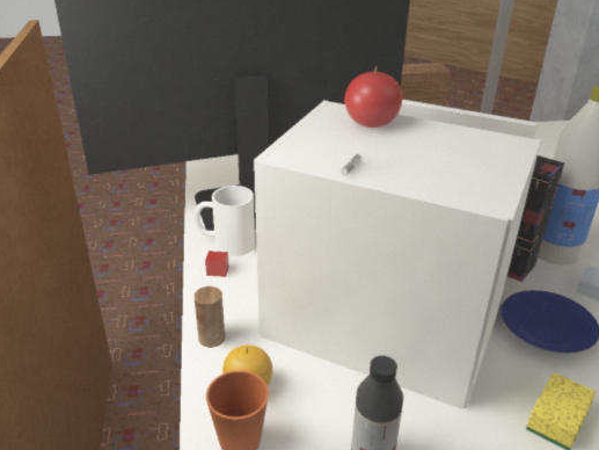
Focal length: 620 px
[request] Which is nearer in depth, the mug at x=231, y=219 or the cup at x=235, y=403?
[reply] In the depth comparison of the mug at x=231, y=219 and the cup at x=235, y=403, the closer one is the cup.
[request] Of point x=289, y=215 and point x=577, y=316, which sits deeper in the scene?
[reply] As for point x=289, y=215 and point x=577, y=316, the farther away is point x=577, y=316.
[request] Could you tell me how far apart point x=250, y=312 and the mug at x=231, y=219 really are?
[reply] A straight line from point x=250, y=312 to the mug at x=231, y=219 would be 17.9 centimeters long.
[request] Of point x=408, y=176 and point x=168, y=115, is the latter farther from the camera? Return a boolean.
[reply] True
